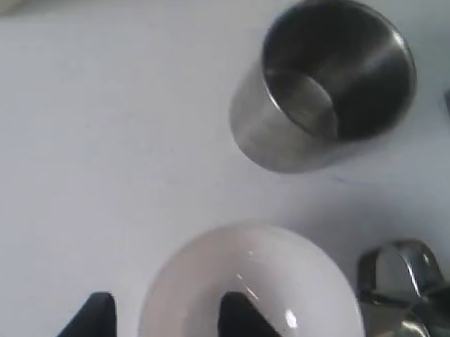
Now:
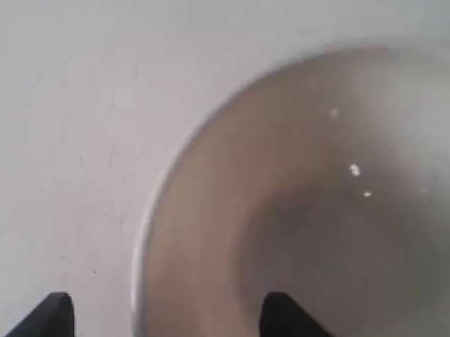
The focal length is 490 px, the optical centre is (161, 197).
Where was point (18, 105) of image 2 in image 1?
[71, 243]
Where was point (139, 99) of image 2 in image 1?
[138, 239]
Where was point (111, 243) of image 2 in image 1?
[122, 322]
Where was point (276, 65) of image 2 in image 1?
[213, 220]
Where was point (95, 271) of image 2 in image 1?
out of view
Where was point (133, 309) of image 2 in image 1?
out of view
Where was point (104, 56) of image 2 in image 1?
[119, 215]
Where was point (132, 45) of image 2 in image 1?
[134, 209]
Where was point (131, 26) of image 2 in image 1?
[134, 199]
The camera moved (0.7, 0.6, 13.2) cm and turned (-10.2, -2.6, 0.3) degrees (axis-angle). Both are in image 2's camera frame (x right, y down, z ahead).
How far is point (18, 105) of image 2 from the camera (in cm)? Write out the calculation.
In image 1: (71, 243)
Lens distortion: small
With the camera's turn undone = (71, 243) rotated by (10.2, 2.6, -0.3) degrees = (94, 156)
Shift in x = 94 - 18 = 76 px
Pixels from centre = 94 - 161 = -67 px
Depth = (focal length * move right - pixels from centre * move ahead) / shift = (490 * 0.7 - (-67) * 13.2) / 76 = (343 - (-884.4)) / 76 = 1227.4 / 76 = 16.2 cm
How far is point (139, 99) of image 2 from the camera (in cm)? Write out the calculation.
In image 1: (138, 239)
Lens distortion: small
With the camera's turn undone = (138, 239) rotated by (10.2, 2.6, -0.3) degrees = (160, 152)
Shift in y = 152 - 99 = 53 px
Pixels from centre = 152 - 197 = -45 px
Depth = (focal length * move down - pixels from centre * move ahead) / shift = (490 * 0.6 - (-45) * 13.2) / 53 = (294 - (-594)) / 53 = 888 / 53 = 16.8 cm
